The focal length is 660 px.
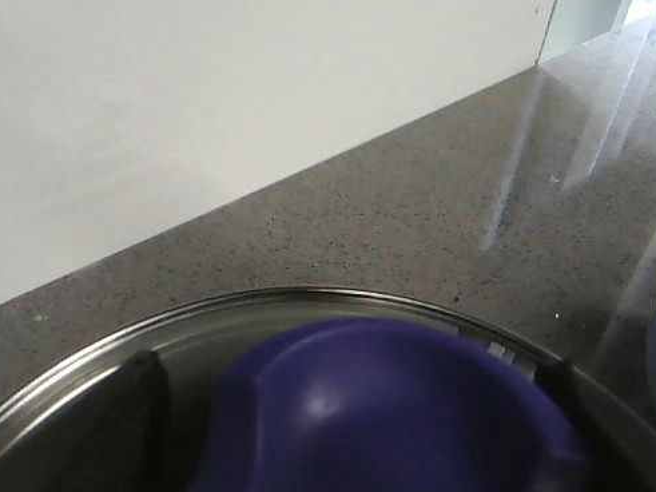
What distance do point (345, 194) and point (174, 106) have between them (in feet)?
0.48

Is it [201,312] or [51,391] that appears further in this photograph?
[201,312]

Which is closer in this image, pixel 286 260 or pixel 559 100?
pixel 286 260

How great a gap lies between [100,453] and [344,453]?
0.106 ft

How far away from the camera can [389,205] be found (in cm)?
46.9

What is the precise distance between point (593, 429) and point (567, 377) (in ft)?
0.05

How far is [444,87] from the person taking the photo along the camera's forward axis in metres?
0.58

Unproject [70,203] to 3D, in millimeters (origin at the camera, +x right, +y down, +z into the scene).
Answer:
(-138, -23, 360)

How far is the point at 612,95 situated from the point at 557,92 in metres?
0.06

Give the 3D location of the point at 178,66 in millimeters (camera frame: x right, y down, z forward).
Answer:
(-82, -99, 361)

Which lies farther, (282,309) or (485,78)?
(485,78)

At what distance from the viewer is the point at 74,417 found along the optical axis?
0.09 meters

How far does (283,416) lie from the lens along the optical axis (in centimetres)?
9.3

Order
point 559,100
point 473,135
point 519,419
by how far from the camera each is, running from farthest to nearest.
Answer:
point 559,100 > point 473,135 > point 519,419

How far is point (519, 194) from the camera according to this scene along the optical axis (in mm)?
495

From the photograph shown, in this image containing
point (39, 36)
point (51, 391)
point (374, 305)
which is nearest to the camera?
point (51, 391)

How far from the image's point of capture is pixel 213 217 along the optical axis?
440 mm

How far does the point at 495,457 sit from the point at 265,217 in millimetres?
362

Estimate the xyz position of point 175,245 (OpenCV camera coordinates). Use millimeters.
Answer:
(-95, -1, 414)

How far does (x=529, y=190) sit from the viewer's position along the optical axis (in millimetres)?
499

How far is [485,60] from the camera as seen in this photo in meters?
0.60

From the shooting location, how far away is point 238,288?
0.39 m

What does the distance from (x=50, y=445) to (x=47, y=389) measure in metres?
0.08
